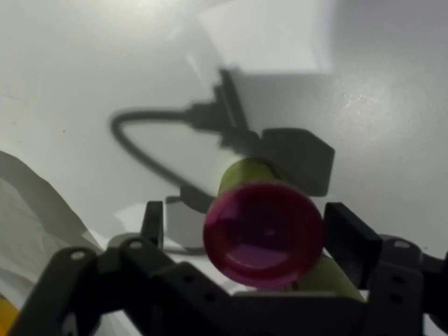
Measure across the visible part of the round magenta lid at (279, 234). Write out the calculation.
Real span ≈ 5.1 cm
Edge pixels: (203, 234), (322, 234)
Span in the image = 322 − 203 = 119 px
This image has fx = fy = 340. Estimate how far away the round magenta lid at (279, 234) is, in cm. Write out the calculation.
Depth = focal length × real span / span in the image = 340 × 5.1 / 119 = 14.6 cm
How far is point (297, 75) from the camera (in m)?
0.174
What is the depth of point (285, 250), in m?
0.152
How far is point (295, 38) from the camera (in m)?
0.168
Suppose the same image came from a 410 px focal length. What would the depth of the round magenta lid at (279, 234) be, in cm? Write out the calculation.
Depth = focal length × real span / span in the image = 410 × 5.1 / 119 = 17.6 cm
